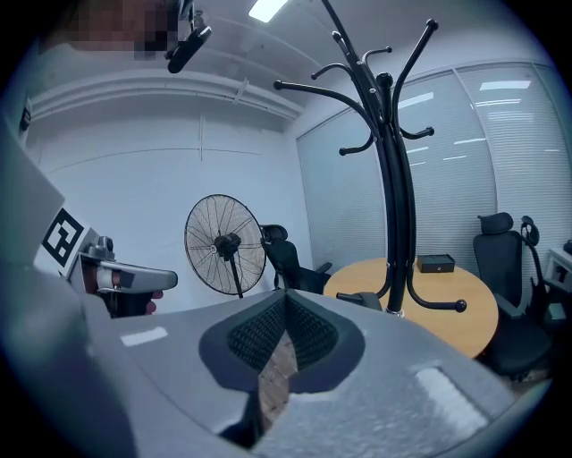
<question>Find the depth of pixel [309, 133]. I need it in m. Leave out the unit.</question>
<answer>1.659</answer>
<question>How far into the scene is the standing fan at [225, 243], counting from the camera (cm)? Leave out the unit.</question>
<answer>94.7</answer>
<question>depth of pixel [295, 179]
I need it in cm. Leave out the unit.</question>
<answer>197.8</answer>
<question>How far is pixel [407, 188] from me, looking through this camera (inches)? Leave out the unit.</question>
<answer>7.0</answer>
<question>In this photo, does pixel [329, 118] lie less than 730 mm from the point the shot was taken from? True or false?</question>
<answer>False.</answer>
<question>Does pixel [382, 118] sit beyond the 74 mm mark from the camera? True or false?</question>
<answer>True.</answer>
